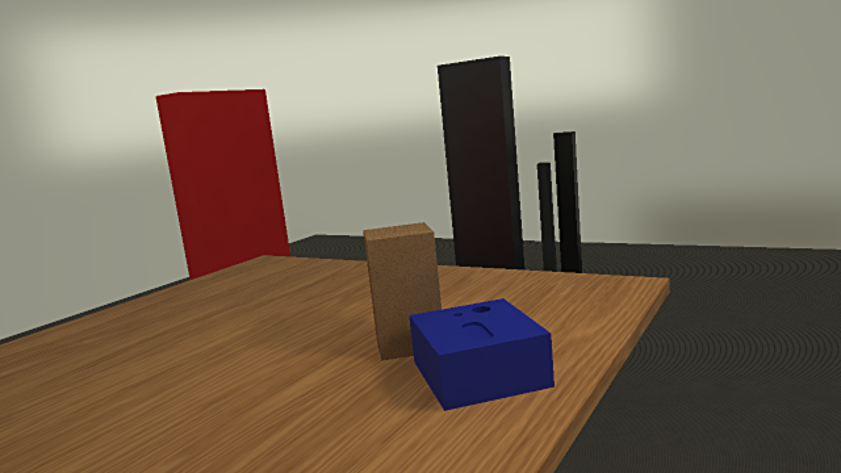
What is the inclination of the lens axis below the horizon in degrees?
12°

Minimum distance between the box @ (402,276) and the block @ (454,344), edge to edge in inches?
0.8 in

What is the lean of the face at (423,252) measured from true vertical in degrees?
0°

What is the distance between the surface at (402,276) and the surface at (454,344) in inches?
6.8 in

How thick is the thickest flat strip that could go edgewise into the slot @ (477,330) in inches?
1.1 in

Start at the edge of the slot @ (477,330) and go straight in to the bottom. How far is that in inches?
0.2 in

